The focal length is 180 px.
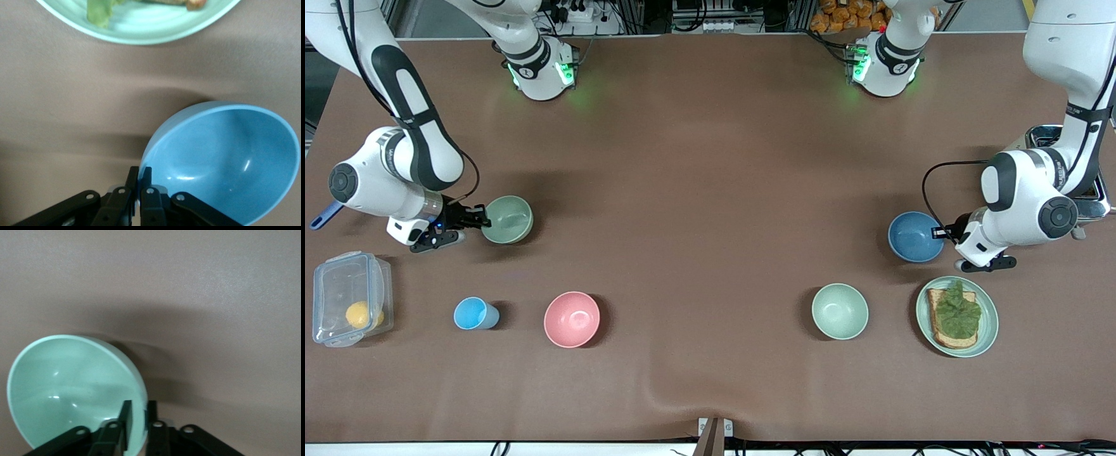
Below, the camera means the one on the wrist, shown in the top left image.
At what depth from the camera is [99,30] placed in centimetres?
13.7

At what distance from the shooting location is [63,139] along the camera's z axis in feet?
0.654

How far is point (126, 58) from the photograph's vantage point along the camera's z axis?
167mm

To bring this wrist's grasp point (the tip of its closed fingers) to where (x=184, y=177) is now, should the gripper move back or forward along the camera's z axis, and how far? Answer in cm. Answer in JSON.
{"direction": "forward", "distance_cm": 3.3}

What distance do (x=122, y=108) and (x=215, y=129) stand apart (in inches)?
3.74

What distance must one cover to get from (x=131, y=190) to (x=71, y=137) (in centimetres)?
10.8

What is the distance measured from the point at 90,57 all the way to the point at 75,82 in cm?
3.0

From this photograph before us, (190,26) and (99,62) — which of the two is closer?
(190,26)

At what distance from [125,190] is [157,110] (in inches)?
3.52

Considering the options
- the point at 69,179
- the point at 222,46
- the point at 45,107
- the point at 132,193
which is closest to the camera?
the point at 132,193

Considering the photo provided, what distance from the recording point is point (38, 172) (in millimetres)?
217

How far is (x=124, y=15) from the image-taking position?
14.3cm

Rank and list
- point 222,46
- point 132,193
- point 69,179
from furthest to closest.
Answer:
1. point 69,179
2. point 222,46
3. point 132,193

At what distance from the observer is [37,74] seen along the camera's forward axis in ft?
0.565

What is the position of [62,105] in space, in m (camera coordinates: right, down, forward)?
(-0.091, -0.009, 0.184)

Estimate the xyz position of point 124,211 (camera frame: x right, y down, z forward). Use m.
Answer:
(-0.015, 0.052, 0.098)

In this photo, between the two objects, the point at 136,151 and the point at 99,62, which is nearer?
the point at 99,62

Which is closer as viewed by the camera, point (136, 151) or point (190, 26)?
point (190, 26)

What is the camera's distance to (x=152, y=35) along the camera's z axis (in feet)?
0.462

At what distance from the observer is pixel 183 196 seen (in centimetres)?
11.0

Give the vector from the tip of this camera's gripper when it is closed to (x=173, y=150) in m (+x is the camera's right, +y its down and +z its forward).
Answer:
(0.033, -0.025, 0.023)

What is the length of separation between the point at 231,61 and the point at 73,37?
0.473ft

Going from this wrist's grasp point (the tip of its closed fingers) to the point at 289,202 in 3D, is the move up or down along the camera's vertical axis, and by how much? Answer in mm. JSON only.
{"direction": "down", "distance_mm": 50}

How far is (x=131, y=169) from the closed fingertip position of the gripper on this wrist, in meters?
0.021

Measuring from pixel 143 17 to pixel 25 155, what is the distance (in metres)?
0.197

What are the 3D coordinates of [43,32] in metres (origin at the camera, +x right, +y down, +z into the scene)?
(-0.095, -0.072, 0.158)

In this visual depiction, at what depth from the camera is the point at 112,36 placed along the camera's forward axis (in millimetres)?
136
